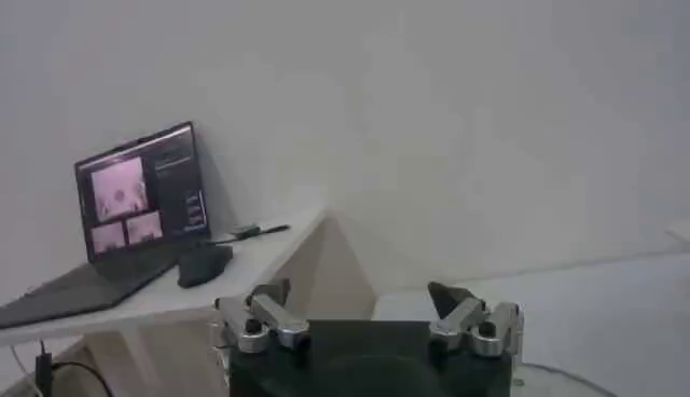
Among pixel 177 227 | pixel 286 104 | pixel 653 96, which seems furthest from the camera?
pixel 177 227

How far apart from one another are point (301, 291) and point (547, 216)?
52.1cm

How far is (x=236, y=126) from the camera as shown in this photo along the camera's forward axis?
0.749 meters

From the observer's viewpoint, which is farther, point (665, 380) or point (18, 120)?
point (18, 120)

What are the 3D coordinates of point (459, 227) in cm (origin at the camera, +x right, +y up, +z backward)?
(22.0, -5.3, -66.7)

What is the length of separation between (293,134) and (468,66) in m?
0.346

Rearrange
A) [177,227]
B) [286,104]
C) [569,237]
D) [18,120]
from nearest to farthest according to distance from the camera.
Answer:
[569,237] < [286,104] < [177,227] < [18,120]

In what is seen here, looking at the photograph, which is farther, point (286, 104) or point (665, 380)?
point (286, 104)

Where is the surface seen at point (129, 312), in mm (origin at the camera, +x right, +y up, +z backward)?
(-285, -152, -473)

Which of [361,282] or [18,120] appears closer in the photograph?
[361,282]

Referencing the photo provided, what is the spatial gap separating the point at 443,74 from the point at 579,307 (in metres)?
0.422

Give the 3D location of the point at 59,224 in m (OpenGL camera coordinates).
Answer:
(-0.781, -0.071, -0.974)

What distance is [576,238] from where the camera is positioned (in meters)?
0.614

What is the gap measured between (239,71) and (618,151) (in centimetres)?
69.1

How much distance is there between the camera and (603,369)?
0.416 metres

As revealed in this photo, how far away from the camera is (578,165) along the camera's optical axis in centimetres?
58.5

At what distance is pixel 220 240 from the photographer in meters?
0.728

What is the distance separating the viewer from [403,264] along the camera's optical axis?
0.719m

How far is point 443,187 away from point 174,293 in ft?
1.566

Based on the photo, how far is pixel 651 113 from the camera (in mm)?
540

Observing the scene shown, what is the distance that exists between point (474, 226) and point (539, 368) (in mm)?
272

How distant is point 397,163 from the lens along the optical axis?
0.672 meters

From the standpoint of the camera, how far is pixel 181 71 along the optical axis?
2.479ft
